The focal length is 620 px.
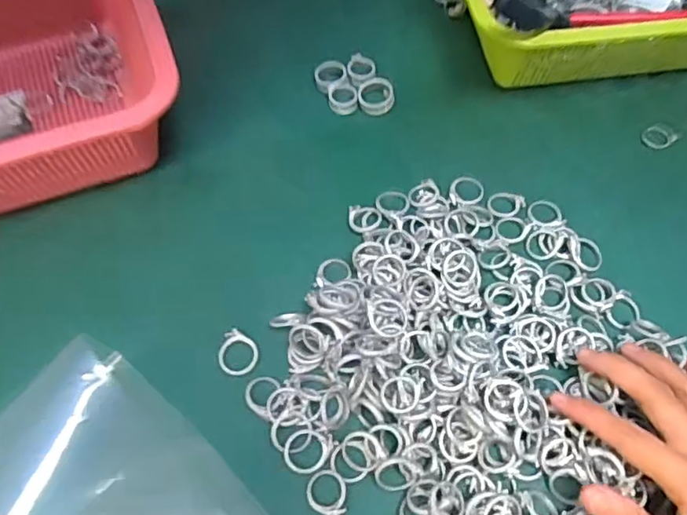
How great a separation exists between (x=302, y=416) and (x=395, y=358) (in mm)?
61

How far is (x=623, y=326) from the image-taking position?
36.9 centimetres

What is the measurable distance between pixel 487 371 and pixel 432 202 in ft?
0.42

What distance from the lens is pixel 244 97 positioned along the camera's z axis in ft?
1.55

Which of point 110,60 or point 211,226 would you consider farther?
point 110,60

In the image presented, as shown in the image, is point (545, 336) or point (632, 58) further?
point (632, 58)

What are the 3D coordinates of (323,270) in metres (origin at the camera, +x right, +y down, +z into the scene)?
(-0.013, 0.008, 0.398)

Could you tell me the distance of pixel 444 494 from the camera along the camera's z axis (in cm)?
31.8

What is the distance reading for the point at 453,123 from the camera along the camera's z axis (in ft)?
1.50

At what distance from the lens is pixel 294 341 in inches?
14.38

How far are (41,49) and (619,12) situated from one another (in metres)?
0.45

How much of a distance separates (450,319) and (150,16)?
10.73 inches

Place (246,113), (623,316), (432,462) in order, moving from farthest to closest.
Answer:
(246,113)
(623,316)
(432,462)

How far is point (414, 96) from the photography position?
0.47 meters

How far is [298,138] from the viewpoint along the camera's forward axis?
0.46 metres

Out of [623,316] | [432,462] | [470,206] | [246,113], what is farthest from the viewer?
[246,113]

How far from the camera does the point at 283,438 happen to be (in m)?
0.34

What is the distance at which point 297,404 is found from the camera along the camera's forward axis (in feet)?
1.14

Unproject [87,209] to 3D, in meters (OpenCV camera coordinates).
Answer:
(-0.172, -0.033, 0.428)

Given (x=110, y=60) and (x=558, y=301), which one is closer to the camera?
(x=558, y=301)

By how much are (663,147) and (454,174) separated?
0.523 ft

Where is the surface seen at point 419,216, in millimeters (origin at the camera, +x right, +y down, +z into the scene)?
(51, -27, 409)

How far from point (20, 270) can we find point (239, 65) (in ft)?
0.71
